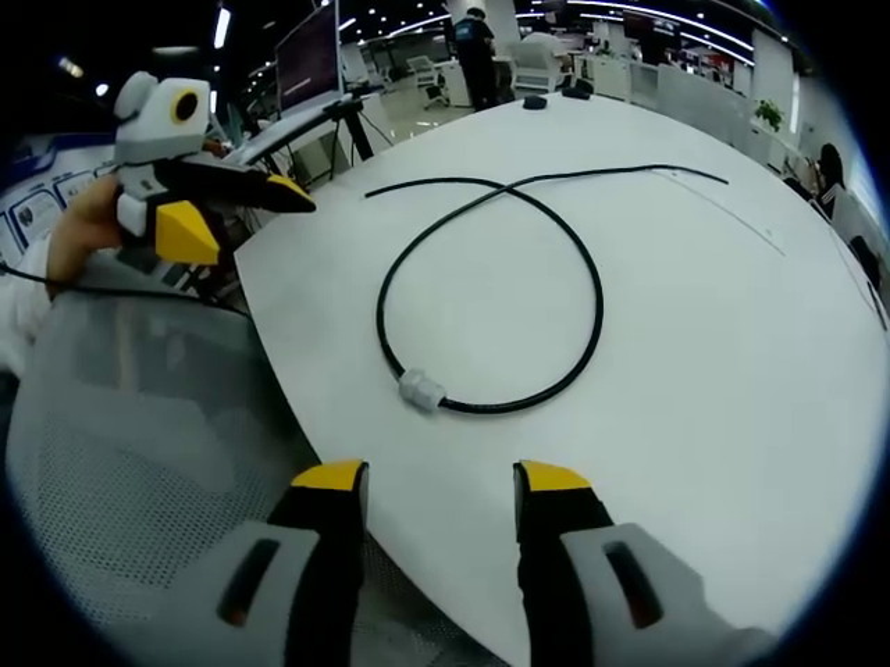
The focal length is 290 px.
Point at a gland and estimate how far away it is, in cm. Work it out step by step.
Location: (420, 388)
Opposite edges: (401, 378), (440, 402)
Apparent size = sqrt((440 - 401)^2 + (402 - 378)^2) = 46 px
True size: about 3.1 cm
Depth = focal length * true size / apparent size = 290 * 3.1 / 46 = 19.5 cm
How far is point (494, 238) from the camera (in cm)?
28.7
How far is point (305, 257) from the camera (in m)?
0.348
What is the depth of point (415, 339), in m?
0.236
